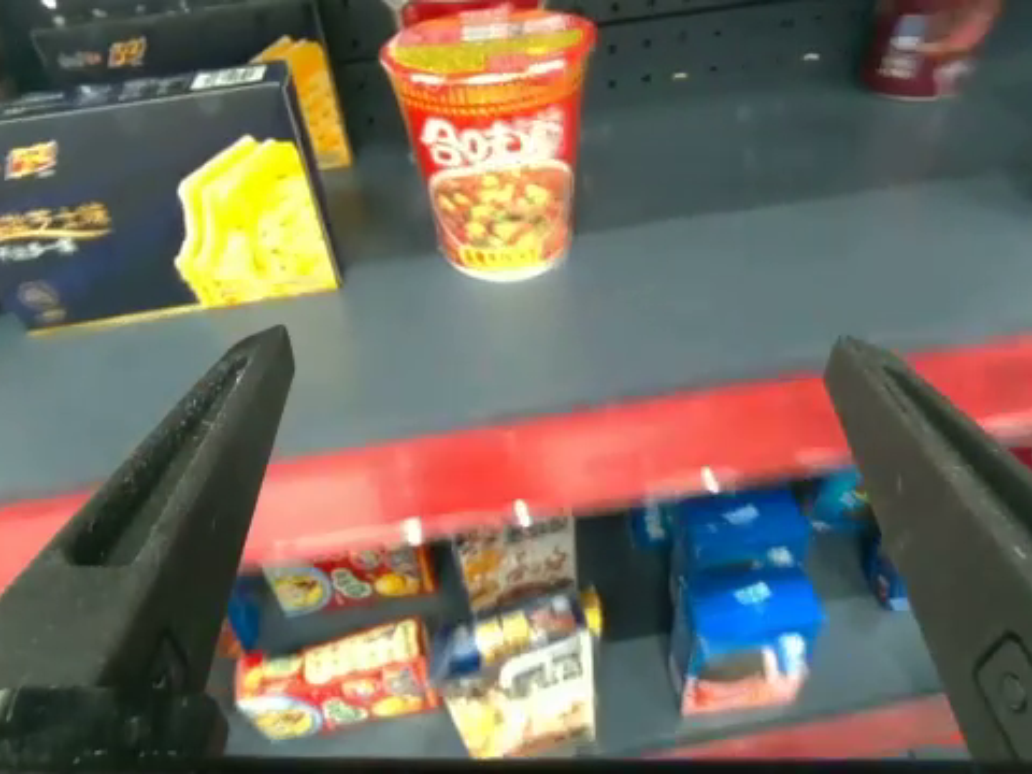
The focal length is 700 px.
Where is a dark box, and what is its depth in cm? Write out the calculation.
Pixel: (76, 175)
Opposite edges: (106, 86), (136, 312)
Apparent span = sqrt((136 - 106)^2 + (312 - 86)^2) = 228 px
Real span: about 10.3 cm
Depth = focal length * real span / apparent span = 700 * 10.3 / 228 = 31.6 cm
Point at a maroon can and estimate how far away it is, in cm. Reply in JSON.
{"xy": [925, 31], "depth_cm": 43.8}
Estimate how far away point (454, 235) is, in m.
0.341
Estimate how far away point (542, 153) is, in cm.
30.7
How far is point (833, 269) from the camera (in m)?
0.342
